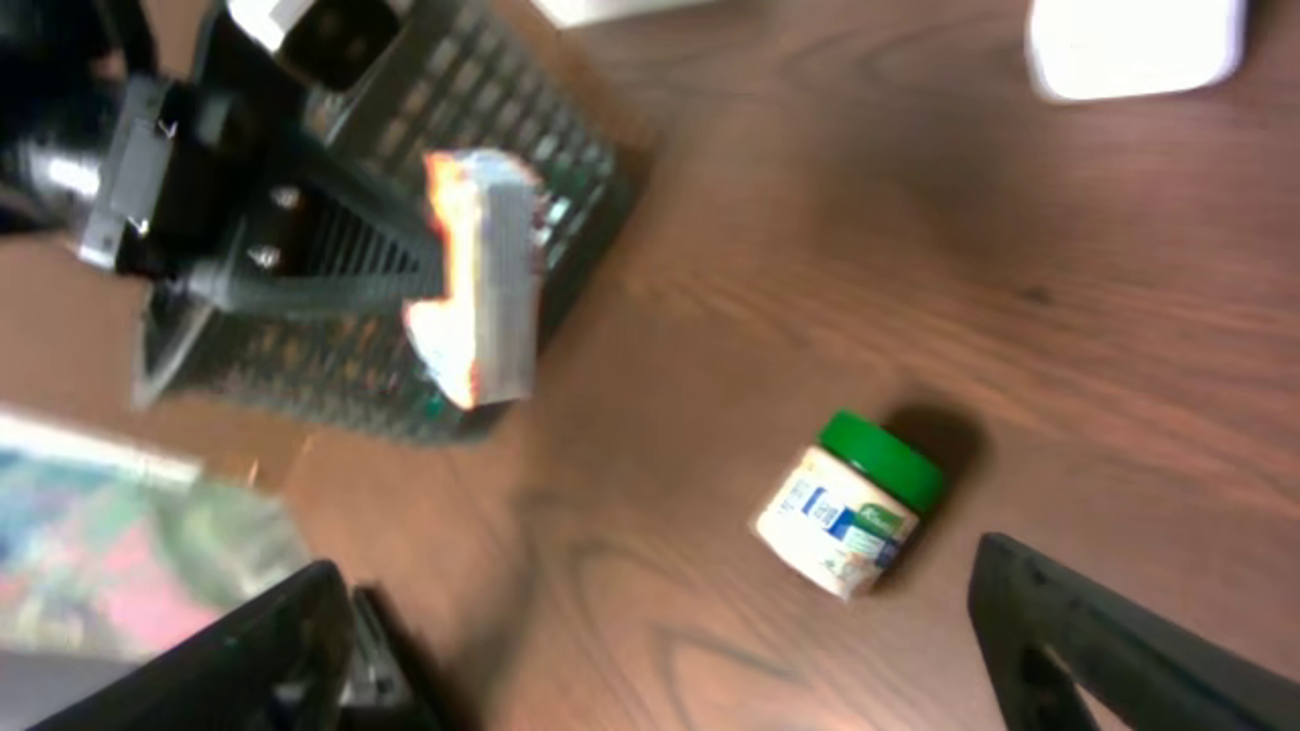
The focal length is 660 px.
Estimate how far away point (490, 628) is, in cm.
54.9
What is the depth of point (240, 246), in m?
0.214
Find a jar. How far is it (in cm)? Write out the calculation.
Position in the image: (860, 490)
Edge pixels: (799, 569), (898, 441)
Span in pixels = √((898 - 799)² + (569 - 441)²) = 162 px
Real span ≈ 8.1 cm
Depth = focal length · real span / span in pixels = 660 · 8.1 / 162 = 33.0 cm
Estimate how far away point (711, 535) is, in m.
0.446
